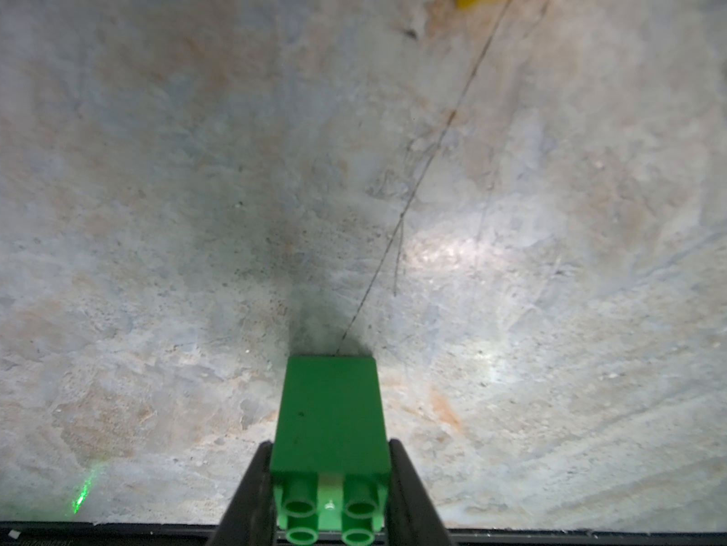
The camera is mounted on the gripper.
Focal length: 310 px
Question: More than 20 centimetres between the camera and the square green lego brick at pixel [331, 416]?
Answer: no

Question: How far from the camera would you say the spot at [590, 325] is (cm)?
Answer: 11.4 centimetres

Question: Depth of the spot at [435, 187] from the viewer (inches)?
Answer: 3.4 inches

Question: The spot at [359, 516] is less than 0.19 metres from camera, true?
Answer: yes

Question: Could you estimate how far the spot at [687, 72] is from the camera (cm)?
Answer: 7.9 centimetres

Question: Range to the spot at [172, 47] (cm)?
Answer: 6.6 centimetres

